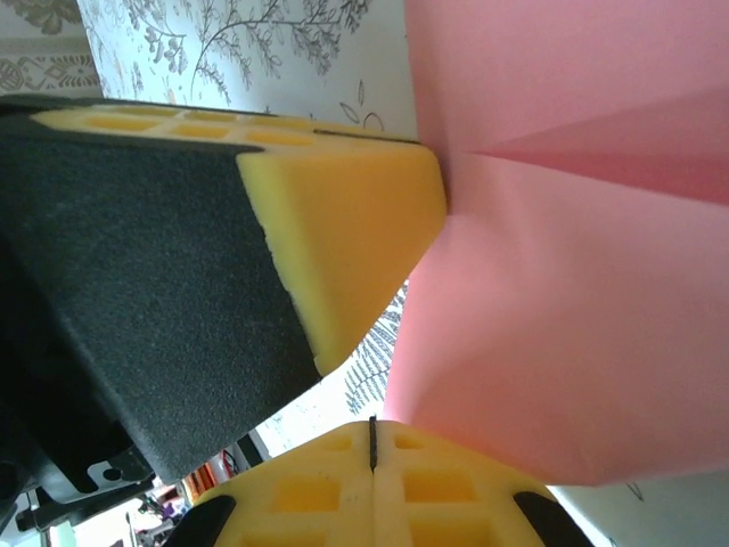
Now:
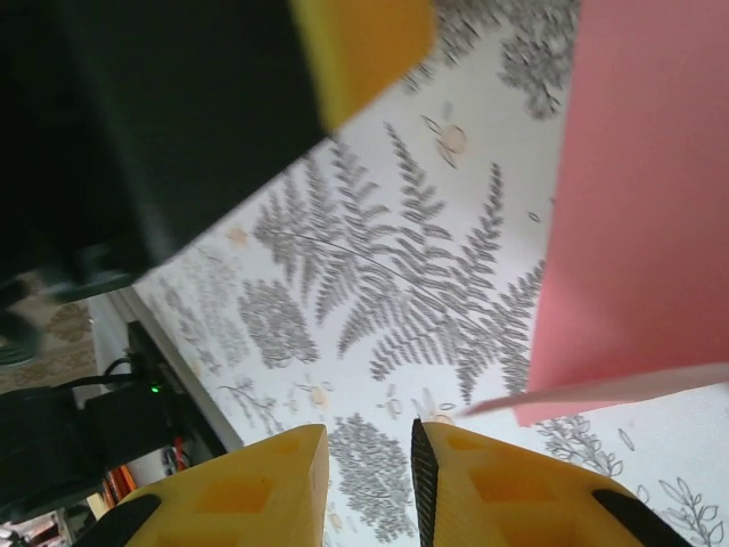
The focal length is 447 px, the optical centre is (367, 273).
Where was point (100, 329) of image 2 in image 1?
hidden
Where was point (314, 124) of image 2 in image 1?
moved
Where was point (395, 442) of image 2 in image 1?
hidden
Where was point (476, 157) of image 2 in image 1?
hidden
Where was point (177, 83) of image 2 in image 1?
moved
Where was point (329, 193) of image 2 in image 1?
hidden
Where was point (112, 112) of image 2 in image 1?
moved
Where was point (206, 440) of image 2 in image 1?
[240, 444]
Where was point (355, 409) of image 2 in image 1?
hidden
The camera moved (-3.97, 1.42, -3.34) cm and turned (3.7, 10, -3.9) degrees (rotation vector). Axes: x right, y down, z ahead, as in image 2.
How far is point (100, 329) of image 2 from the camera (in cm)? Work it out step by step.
Match in image 1: hidden, so can't triangulate
Depth by eye ≈ 58.1 cm
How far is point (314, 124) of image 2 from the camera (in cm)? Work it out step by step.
Match in image 1: it moved, so can't triangulate
Depth by eye ≈ 7.0 cm
